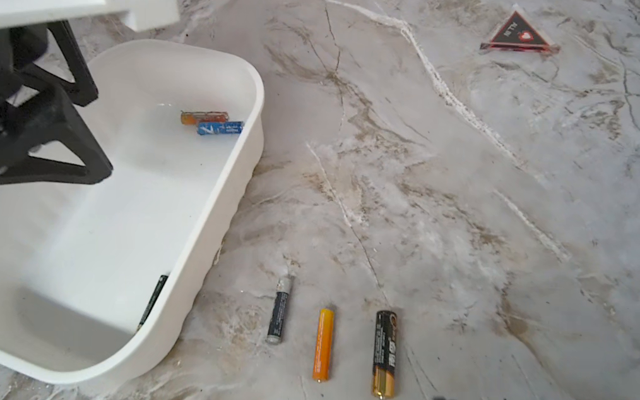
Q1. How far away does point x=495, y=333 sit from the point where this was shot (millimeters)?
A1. 290

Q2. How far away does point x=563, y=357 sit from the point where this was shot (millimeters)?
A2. 280

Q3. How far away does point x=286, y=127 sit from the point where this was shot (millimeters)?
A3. 385

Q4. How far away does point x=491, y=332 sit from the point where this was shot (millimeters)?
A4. 290

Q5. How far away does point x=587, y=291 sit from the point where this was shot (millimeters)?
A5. 299

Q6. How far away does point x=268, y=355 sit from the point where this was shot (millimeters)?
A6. 290

